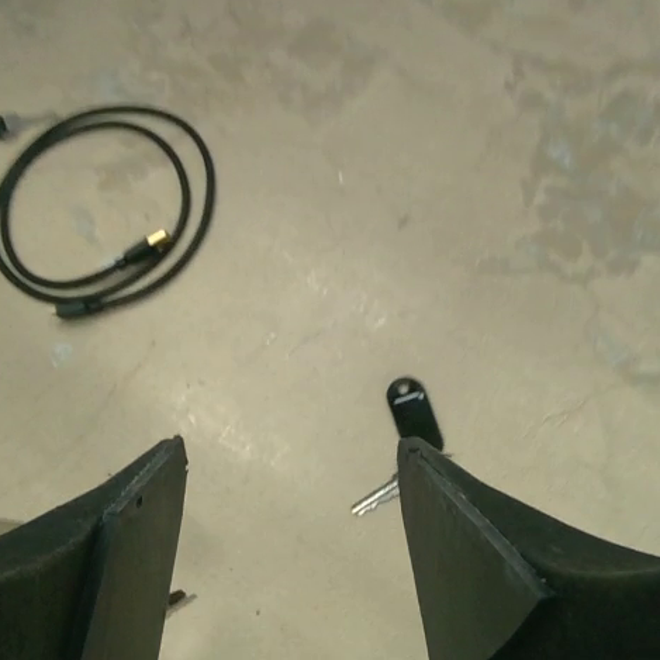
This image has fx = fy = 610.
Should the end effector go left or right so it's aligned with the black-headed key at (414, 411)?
right
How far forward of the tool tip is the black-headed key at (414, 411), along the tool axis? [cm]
11.8
